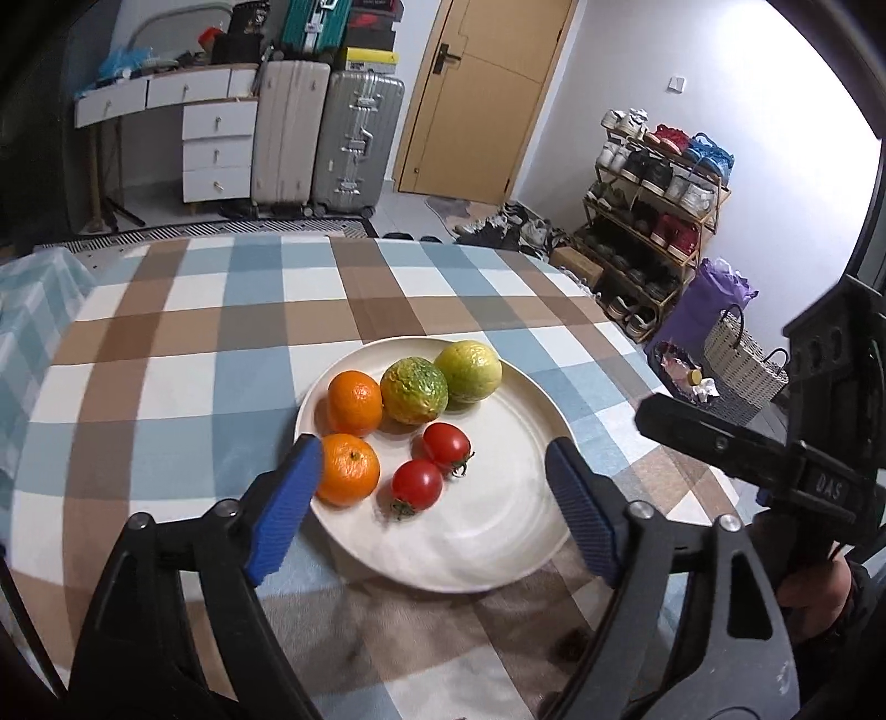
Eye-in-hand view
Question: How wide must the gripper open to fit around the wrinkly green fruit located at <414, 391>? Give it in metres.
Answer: 0.044 metres

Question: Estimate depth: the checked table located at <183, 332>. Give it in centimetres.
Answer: 24.7 centimetres

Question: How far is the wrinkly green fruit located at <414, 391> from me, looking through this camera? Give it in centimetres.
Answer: 21.4 centimetres

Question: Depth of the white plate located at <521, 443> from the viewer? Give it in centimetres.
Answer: 25.5 centimetres

